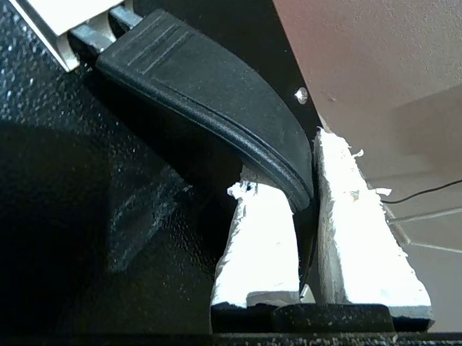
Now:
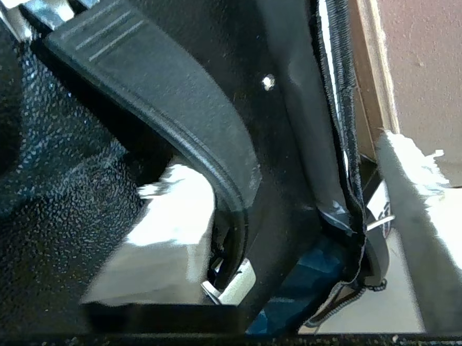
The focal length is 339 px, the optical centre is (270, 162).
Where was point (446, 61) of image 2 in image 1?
[349, 93]
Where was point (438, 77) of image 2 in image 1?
[351, 107]
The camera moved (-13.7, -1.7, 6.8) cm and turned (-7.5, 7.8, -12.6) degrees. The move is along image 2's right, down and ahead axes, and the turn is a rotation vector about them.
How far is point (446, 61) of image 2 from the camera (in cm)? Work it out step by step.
Same point in image 1: (349, 93)
Lens distortion: small
Without the rotation = (349, 93) rotated by (7.5, -7.8, 12.6) degrees = (322, 62)
Shift in x = 322 − 446 = -124 px
Pixels from centre = 322 − 270 = 52 px
Depth = (focal length × move right − pixels from centre × move ahead) ÷ shift = (339 × (-13.7) − 52 × 6.8) ÷ (-124) = (-4644.3 − 353.6) ÷ (-124) = -4997.9 ÷ (-124) = 40.3 cm
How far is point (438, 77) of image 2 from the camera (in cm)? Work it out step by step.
Same point in image 1: (351, 107)
Lens distortion: small
Without the rotation = (351, 107) rotated by (7.5, -7.8, 12.6) degrees = (320, 77)
Shift in x = 320 − 438 = -118 px
Pixels from centre = 320 − 270 = 50 px
Depth = (focal length × move right − pixels from centre × move ahead) ÷ shift = (339 × (-13.7) − 50 × 6.8) ÷ (-118) = (-4644.3 − 340) ÷ (-118) = -4984.3 ÷ (-118) = 42.2 cm
